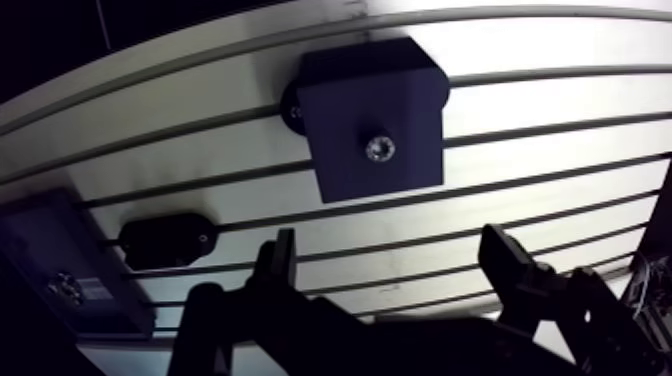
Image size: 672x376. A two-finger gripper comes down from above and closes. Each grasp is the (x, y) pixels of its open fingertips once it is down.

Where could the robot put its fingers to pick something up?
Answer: [[314, 183], [445, 139]]

